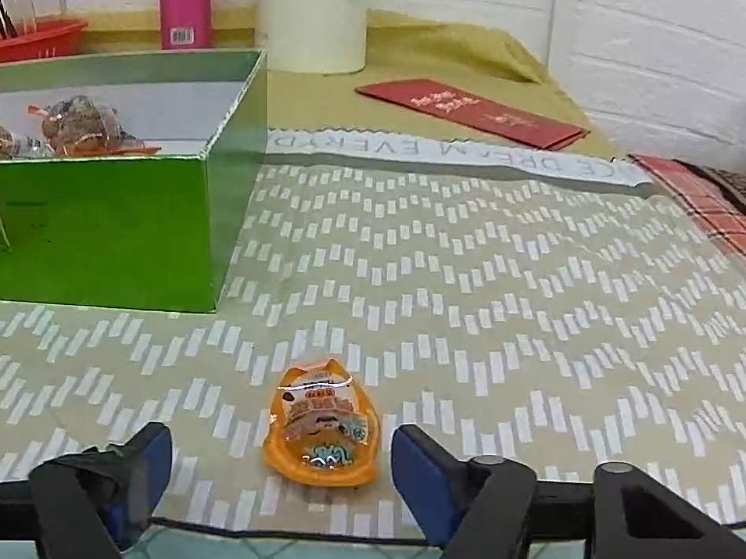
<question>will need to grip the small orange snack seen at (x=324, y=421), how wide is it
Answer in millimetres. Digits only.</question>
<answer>34</answer>
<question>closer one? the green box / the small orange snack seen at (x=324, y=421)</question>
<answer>small orange snack</answer>
